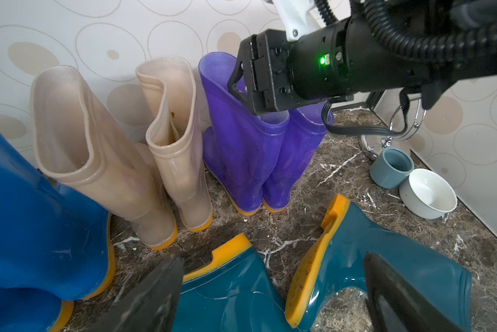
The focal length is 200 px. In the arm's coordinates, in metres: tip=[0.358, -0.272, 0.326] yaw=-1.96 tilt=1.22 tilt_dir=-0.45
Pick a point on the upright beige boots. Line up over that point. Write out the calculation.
Upright beige boots: pixel (104, 157)
Spot straight below the gripper: (245, 322)
Offset right in the picture ~ -0.149 m
Offset up in the picture ~ 0.097 m
Picture right, in the arm's axes = (cos(yaw), sin(yaw)) = (cos(-1.96), sin(-1.96)) = (-0.379, -0.925)
Picture up, in the arm's axes = (-sin(yaw), cos(yaw)) = (0.925, -0.379)
Move = offset right * picture right + offset up * picture up = -0.149 * (-0.379, -0.925) + 0.097 * (0.925, -0.379) = (0.146, 0.101) m
New position = tip + move = (0.358, -0.272) + (0.146, 0.101) = (0.504, -0.171) m
Length of the move = sqrt(0.146**2 + 0.101**2) = 0.178 m
Lined up before moving (within 0.02 m)? 0.178 >= 0.02, so no
